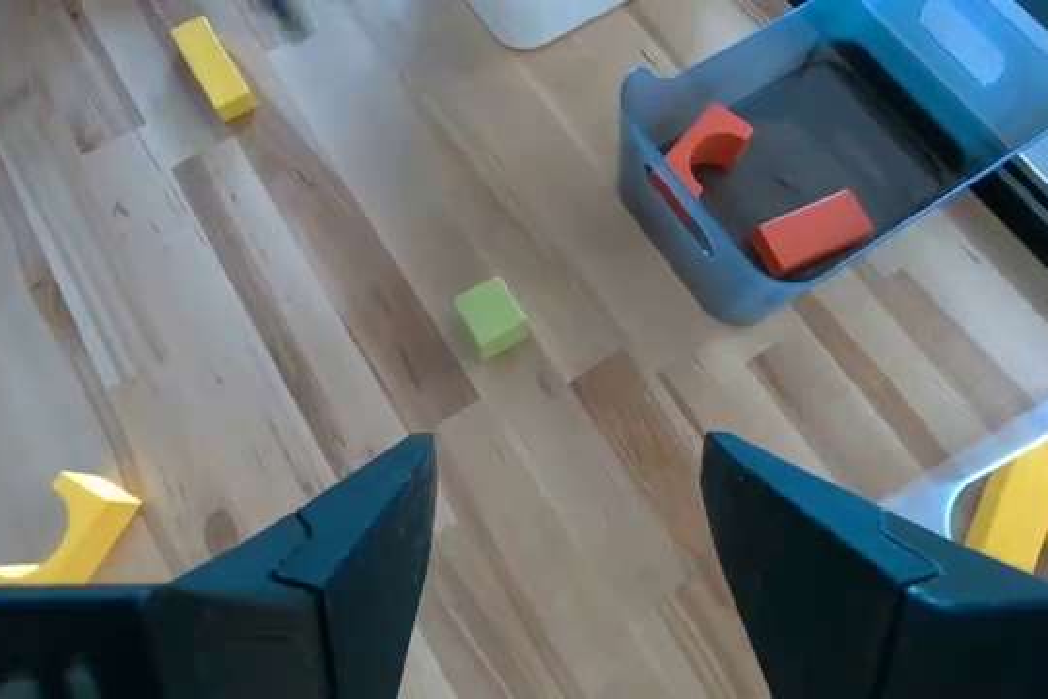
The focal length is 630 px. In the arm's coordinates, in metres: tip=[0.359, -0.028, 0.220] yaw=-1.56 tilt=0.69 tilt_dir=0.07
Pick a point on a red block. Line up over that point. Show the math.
Red block: at (818, 232)
Going straight down, the gripper lands at: (560, 528)
Error right in the image ≈ 0.151 m
Error up in the image ≈ 0.164 m
Image right, in the arm's axes = (cos(yaw), sin(yaw)) = (cos(-1.56), sin(-1.56)) = (0.011, -1.000)
Image up, in the arm's axes = (-sin(yaw), cos(yaw)) = (1.000, 0.011)
Move = error right × image right + error up × image up = 0.151 × (0.011, -1.000) + 0.164 × (1.000, 0.011) = (0.166, -0.149) m
Goal = tip + move = (0.359, -0.028) + (0.166, -0.149) = (0.525, -0.177) m
Length of the move = √(0.166² + (-0.149)²) = 0.223 m
Already lined up (within 0.02 m)? 0.223 ≥ 0.02, so no
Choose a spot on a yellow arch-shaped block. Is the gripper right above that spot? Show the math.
Yellow arch-shaped block: at (101, 505)
Going straight down, the gripper lands at: (560, 528)
Error right in the image ≈ -0.224 m
Error up in the image ≈ 0.007 m
Image right, in the arm's axes = (cos(yaw), sin(yaw)) = (cos(-1.56), sin(-1.56)) = (0.011, -1.000)
Image up, in the arm's axes = (-sin(yaw), cos(yaw)) = (1.000, 0.011)
Move = error right × image right + error up × image up = -0.224 × (0.011, -1.000) + 0.007 × (1.000, 0.011) = (0.005, 0.224) m
Goal = tip + move = (0.359, -0.028) + (0.005, 0.224) = (0.364, 0.196) m
Length of the move = √(0.005² + 0.224²) = 0.224 m
Lined up (within 0.02 m)? 0.224 ≥ 0.02, so no
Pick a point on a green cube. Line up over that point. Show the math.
Green cube: at (490, 309)
Going straight down, the gripper lands at: (560, 528)
Error right in the image ≈ -0.036 m
Error up in the image ≈ 0.110 m
Image right, in the arm's axes = (cos(yaw), sin(yaw)) = (cos(-1.56), sin(-1.56)) = (0.011, -1.000)
Image up, in the arm's axes = (-sin(yaw), cos(yaw)) = (1.000, 0.011)
Move = error right × image right + error up × image up = -0.036 × (0.011, -1.000) + 0.110 × (1.000, 0.011) = (0.110, 0.037) m
Goal = tip + move = (0.359, -0.028) + (0.110, 0.037) = (0.469, 0.009) m
Length of the move = √(0.110² + 0.037²) = 0.116 m
Already lined up (within 0.02 m)? 0.116 ≥ 0.02, so no
